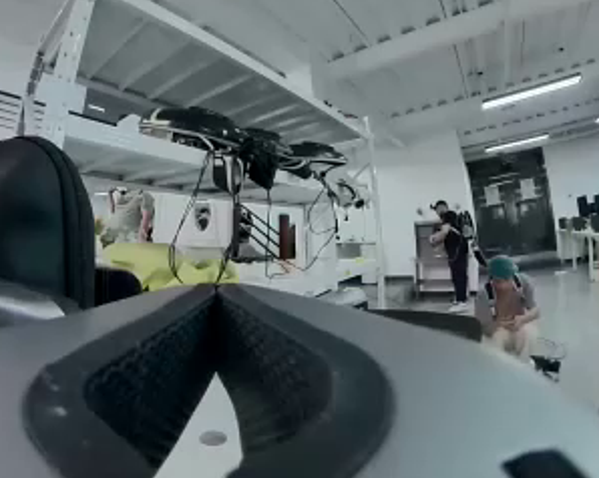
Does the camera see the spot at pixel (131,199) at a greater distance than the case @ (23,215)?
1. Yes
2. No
1
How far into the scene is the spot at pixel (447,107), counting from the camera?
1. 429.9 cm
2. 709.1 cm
1
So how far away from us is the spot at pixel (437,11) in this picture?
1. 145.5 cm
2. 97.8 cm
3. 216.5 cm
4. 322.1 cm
3
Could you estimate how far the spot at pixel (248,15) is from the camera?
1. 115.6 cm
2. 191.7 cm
2
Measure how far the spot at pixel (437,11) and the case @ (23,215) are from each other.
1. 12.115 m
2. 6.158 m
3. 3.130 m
3
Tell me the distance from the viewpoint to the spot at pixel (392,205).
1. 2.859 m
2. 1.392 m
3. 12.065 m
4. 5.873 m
4
